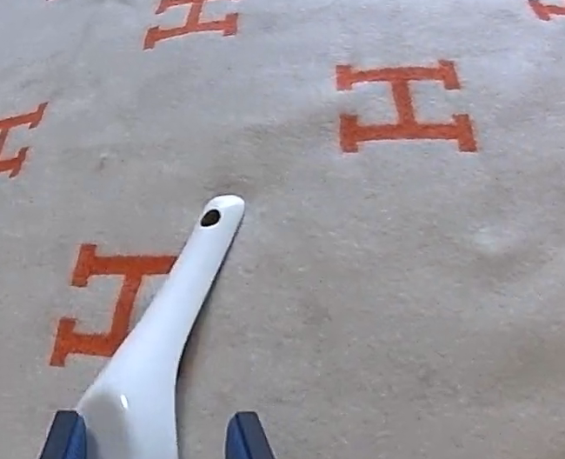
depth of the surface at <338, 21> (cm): 21.1
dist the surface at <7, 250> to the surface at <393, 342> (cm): 14.0
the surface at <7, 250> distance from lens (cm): 17.9
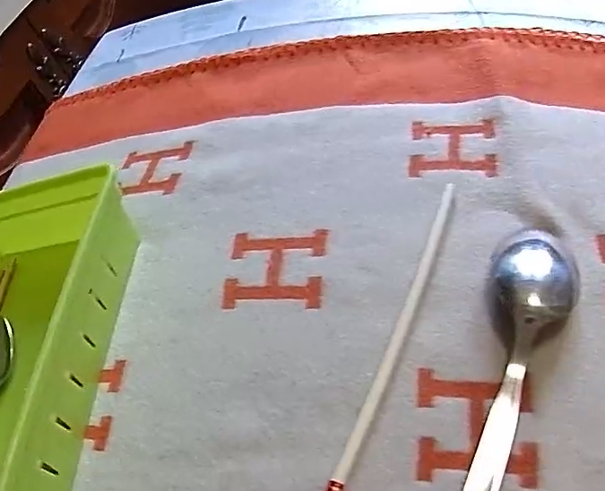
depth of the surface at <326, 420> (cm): 19.9
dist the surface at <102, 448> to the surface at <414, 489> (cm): 13.0
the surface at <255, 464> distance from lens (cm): 19.3
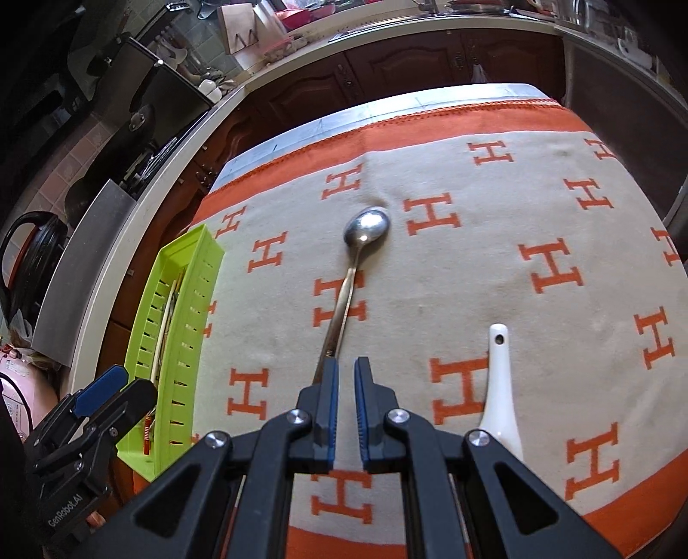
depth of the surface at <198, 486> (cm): 4.6
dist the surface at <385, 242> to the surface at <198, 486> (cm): 21.1
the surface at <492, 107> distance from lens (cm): 25.9
